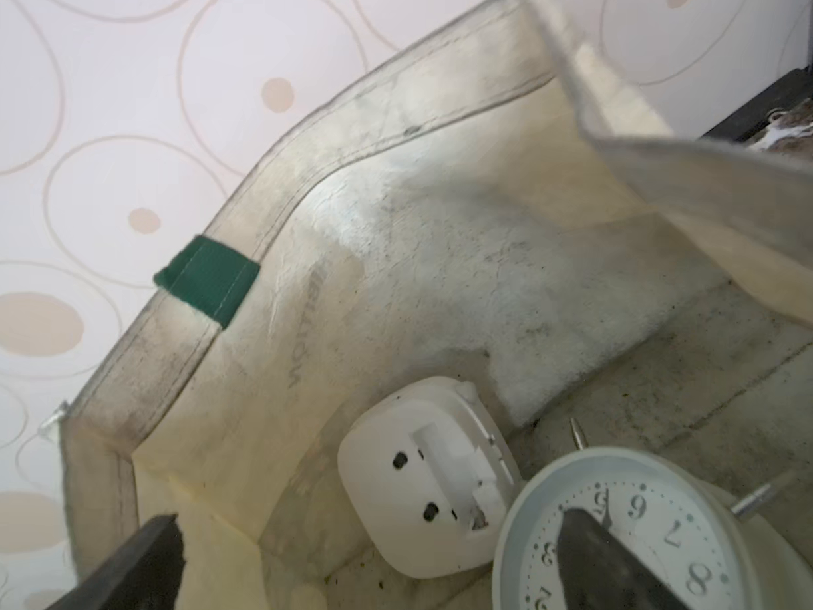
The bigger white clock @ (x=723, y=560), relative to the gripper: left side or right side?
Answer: Right
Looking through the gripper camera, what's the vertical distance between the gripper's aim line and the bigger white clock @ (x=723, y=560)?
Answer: 6.2 cm down
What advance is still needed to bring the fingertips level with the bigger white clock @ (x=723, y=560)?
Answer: 3.7 cm
